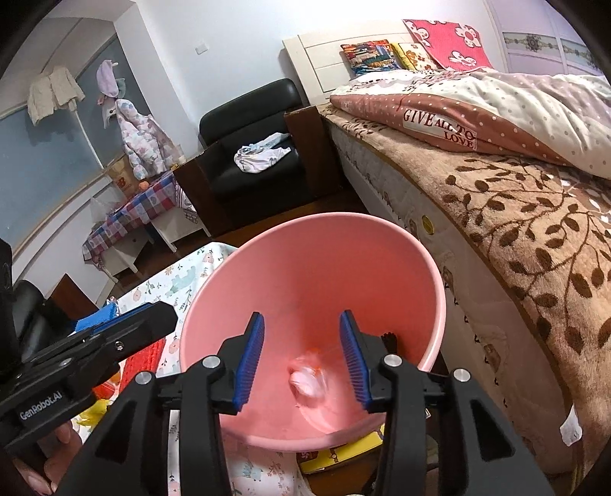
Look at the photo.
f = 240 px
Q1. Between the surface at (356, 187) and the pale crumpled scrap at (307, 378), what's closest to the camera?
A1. The pale crumpled scrap at (307, 378)

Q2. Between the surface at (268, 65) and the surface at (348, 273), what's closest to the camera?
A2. The surface at (348, 273)

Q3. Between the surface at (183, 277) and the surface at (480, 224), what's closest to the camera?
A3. The surface at (480, 224)

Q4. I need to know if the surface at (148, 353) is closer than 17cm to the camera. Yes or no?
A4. No

